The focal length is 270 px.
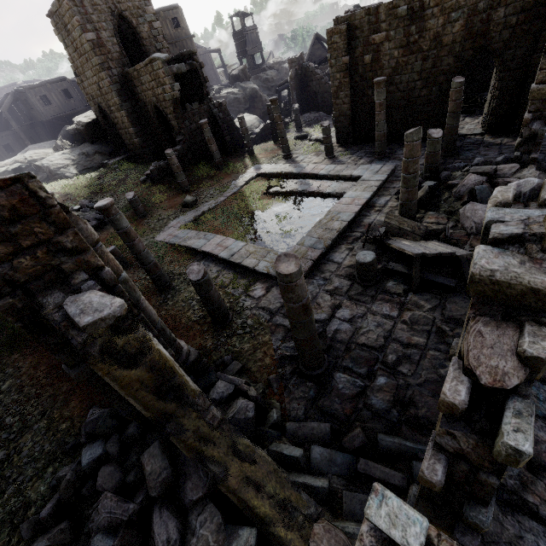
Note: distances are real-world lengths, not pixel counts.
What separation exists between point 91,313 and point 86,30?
2449 centimetres

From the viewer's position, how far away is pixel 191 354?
6.48m

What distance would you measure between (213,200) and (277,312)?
10.6 meters

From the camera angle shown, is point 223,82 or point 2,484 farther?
point 223,82

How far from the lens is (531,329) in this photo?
8.53ft

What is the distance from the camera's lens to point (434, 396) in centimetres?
564

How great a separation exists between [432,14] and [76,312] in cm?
1953

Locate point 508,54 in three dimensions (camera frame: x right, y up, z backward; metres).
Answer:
(10.99, 10.23, -12.77)

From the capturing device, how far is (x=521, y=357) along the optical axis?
2529 millimetres

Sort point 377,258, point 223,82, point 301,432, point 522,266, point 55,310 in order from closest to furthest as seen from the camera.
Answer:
point 522,266 < point 55,310 < point 301,432 < point 377,258 < point 223,82

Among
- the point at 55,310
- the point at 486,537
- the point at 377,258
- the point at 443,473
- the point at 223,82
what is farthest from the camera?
the point at 223,82

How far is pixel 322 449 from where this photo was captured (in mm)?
4879

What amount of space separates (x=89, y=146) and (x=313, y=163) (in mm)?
21233

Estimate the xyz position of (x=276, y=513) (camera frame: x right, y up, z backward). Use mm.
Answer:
(56, -3476, -3951)

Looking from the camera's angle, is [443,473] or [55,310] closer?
[443,473]

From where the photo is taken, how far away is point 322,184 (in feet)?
52.1

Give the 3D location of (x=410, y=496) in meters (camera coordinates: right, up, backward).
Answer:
(2.05, -3.32, -4.07)

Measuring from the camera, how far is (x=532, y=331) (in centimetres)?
258

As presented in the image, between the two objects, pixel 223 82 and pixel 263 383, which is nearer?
pixel 263 383

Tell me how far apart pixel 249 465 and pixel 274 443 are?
111 cm

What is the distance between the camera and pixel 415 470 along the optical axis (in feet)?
15.4

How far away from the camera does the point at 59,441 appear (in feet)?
21.6

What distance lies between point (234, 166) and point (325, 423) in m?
18.0
